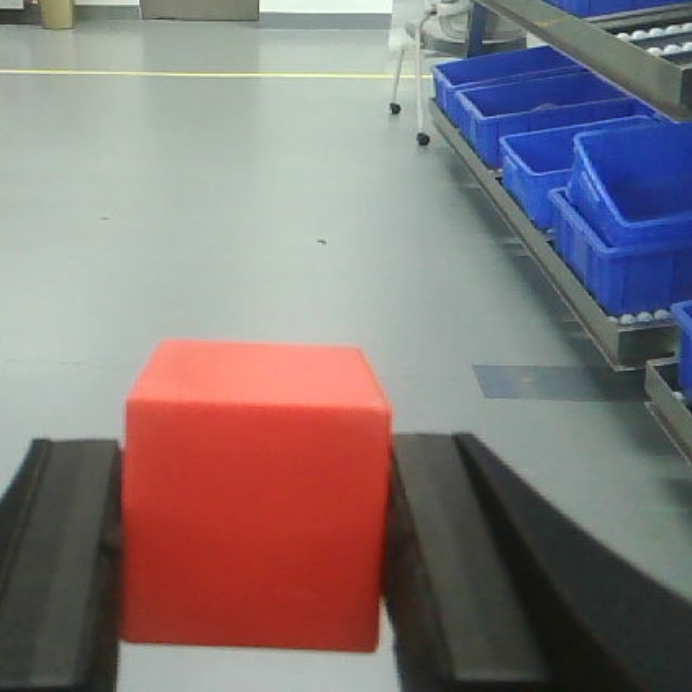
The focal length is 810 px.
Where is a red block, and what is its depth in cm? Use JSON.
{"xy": [256, 455], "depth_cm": 10.3}
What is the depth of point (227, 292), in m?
2.219
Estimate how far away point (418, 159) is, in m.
3.195
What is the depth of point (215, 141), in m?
3.413
